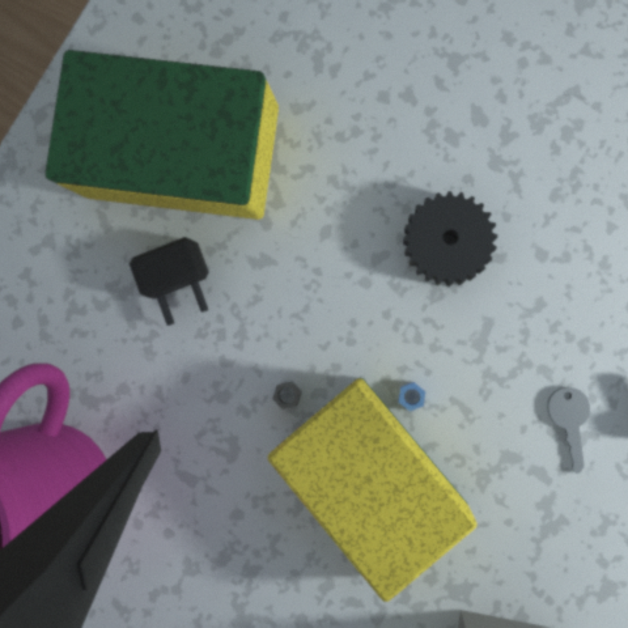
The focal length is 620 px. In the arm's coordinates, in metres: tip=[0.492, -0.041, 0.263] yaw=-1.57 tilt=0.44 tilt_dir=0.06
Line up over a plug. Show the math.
Plug: pixel (170, 272)
Where the gripper would land: (403, 377)
Gap right in the picture ~ -0.118 m
Gap up in the picture ~ 0.053 m
Picture right, in the arm's axes = (cos(yaw), sin(yaw)) = (cos(-1.57), sin(-1.57)) = (0.001, -1.000)
Picture up, in the arm's axes = (-sin(yaw), cos(yaw)) = (1.000, 0.001)
Move = gap right * picture right + gap up * picture up = -0.118 * (0.001, -1.000) + 0.053 * (1.000, 0.001) = (0.053, 0.118) m
Target = tip + move = (0.492, -0.041) + (0.053, 0.118) = (0.545, 0.077) m
Distance to move = sqrt(0.053**2 + 0.118**2) = 0.129 m
Lined up before moving (within 0.02 m)? 0.129 >= 0.02, so no
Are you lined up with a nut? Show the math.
Nut: pixel (418, 403)
Where the gripper would land: (403, 377)
Gap right in the picture ~ 0.007 m
Gap up in the picture ~ -0.013 m
Picture right, in the arm's axes = (cos(yaw), sin(yaw)) = (cos(-1.57), sin(-1.57)) = (0.001, -1.000)
Picture up, in the arm's axes = (-sin(yaw), cos(yaw)) = (1.000, 0.001)
Move = gap right * picture right + gap up * picture up = 0.007 * (0.001, -1.000) + (-0.013) * (1.000, 0.001) = (-0.013, -0.007) m
Target = tip + move = (0.492, -0.041) + (-0.013, -0.007) = (0.479, -0.048) m
Distance to move = sqrt((-0.013)**2 + (-0.007)**2) = 0.015 m
Lined up (within 0.02 m)? 0.015 < 0.02, so yes
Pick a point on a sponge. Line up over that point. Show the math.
Sponge: pixel (373, 489)
Where the gripper would land: (403, 377)
Gap right in the picture ~ -0.015 m
Gap up in the picture ~ -0.050 m
Picture right, in the arm's axes = (cos(yaw), sin(yaw)) = (cos(-1.57), sin(-1.57)) = (0.001, -1.000)
Picture up, in the arm's axes = (-sin(yaw), cos(yaw)) = (1.000, 0.001)
Move = gap right * picture right + gap up * picture up = -0.015 * (0.001, -1.000) + (-0.050) * (1.000, 0.001) = (-0.050, 0.015) m
Target = tip + move = (0.492, -0.041) + (-0.050, 0.015) = (0.442, -0.026) m
Distance to move = sqrt((-0.050)**2 + 0.015**2) = 0.052 m
Lined up before moving (within 0.02 m)? 0.052 >= 0.02, so no
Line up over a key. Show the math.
Key: pixel (571, 420)
Where the gripper would land: (403, 377)
Gap right in the picture ~ 0.085 m
Gap up in the picture ~ -0.021 m
Picture right, in the arm's axes = (cos(yaw), sin(yaw)) = (cos(-1.57), sin(-1.57)) = (0.001, -1.000)
Picture up, in the arm's axes = (-sin(yaw), cos(yaw)) = (1.000, 0.001)
Move = gap right * picture right + gap up * picture up = 0.085 * (0.001, -1.000) + (-0.021) * (1.000, 0.001) = (-0.021, -0.085) m
Target = tip + move = (0.492, -0.041) + (-0.021, -0.085) = (0.471, -0.126) m
Distance to move = sqrt((-0.021)**2 + (-0.085)**2) = 0.088 m
Lined up before moving (within 0.02 m)? 0.088 >= 0.02, so no
